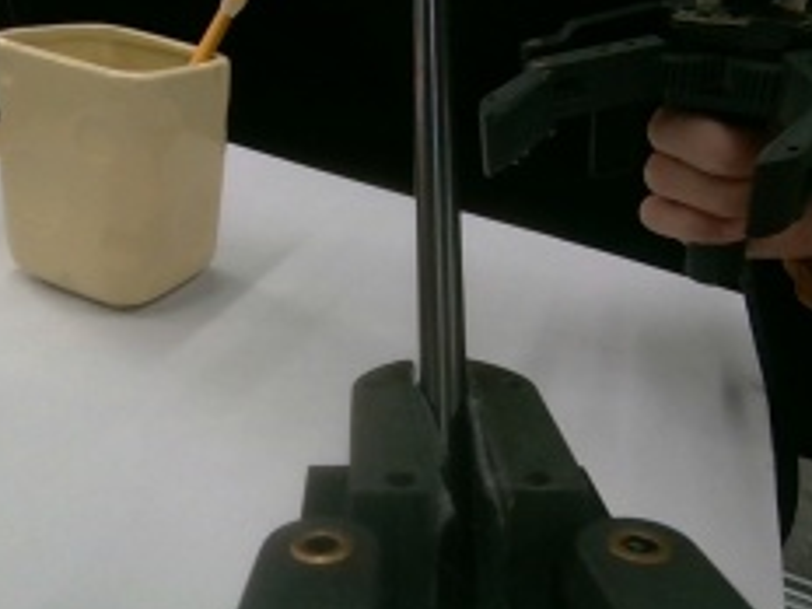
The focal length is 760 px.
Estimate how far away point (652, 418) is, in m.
0.363
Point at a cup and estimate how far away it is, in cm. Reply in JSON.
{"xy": [110, 155], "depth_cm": 31.3}
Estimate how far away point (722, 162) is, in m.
0.285
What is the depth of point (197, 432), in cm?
29.4
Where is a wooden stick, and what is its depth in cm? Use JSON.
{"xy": [218, 22], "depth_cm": 34.7}
